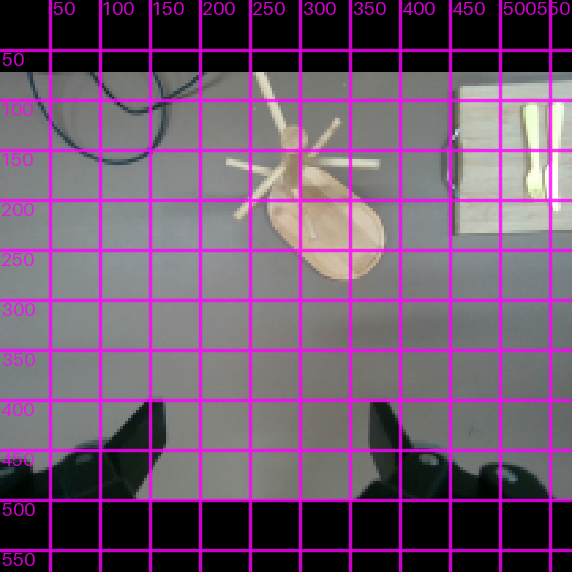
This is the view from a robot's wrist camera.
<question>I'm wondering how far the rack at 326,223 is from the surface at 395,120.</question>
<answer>~20.9 centimeters</answer>
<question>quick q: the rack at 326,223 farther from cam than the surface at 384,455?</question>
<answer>yes</answer>
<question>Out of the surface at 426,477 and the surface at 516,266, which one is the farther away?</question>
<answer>the surface at 516,266</answer>
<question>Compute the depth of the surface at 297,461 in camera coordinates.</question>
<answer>~64.0 centimeters</answer>
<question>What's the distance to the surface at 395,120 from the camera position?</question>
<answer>~57.9 centimeters</answer>
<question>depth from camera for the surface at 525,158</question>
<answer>~56.8 centimeters</answer>
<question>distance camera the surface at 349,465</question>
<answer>~64.1 centimeters</answer>
